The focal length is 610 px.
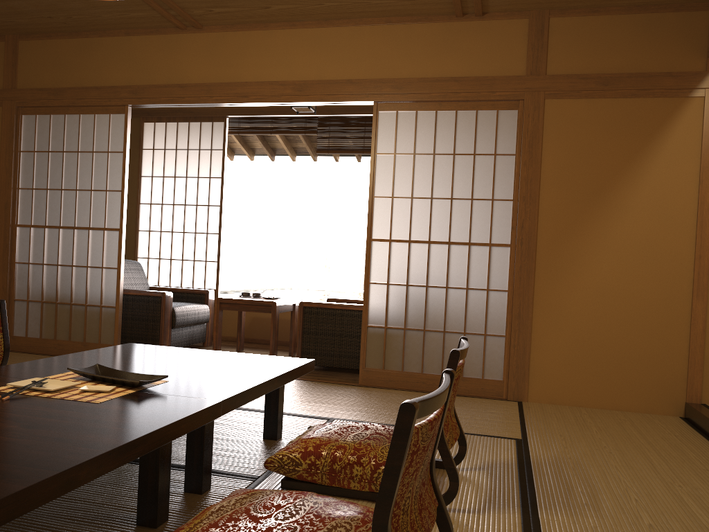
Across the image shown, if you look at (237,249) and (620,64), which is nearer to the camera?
(620,64)

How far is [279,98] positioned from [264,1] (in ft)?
2.09

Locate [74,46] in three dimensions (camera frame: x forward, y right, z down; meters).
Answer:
(4.73, -2.16, -1.79)

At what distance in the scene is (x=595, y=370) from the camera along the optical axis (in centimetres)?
385

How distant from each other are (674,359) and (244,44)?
3.55 meters

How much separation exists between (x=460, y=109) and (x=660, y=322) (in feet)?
6.06

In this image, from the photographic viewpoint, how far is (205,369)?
2.50 m

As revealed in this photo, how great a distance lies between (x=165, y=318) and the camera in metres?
4.96

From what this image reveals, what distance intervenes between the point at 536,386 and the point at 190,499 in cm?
254

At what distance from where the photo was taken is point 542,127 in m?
3.91

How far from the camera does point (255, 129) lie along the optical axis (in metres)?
6.24

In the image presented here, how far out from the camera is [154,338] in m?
4.97

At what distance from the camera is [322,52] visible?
4.26 meters

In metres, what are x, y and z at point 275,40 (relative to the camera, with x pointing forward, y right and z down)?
(4.34, -0.56, -1.68)

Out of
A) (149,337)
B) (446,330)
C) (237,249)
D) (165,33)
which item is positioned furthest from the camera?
(237,249)

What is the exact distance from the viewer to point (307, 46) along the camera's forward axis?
14.1 feet

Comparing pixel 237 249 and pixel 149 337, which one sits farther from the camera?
pixel 237 249

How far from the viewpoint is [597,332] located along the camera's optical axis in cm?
384

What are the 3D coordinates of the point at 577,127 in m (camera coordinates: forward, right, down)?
(3.86, 1.41, -0.95)

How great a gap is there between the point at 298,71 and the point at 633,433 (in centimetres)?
313

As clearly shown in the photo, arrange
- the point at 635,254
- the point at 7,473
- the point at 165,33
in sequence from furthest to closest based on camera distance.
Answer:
the point at 165,33 > the point at 635,254 > the point at 7,473

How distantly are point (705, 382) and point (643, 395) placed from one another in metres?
0.36

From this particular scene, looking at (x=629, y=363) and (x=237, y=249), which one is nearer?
(x=629, y=363)
